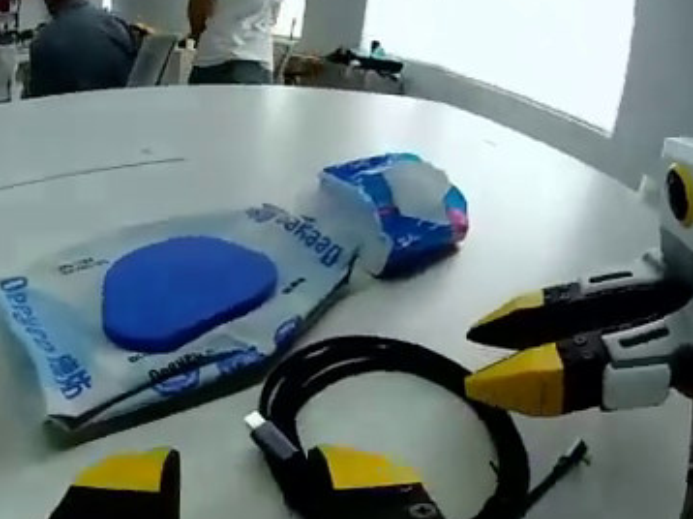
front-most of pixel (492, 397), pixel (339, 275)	Pixel (492, 397)
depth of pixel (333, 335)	9 inches
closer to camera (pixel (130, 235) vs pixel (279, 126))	Pixel (130, 235)
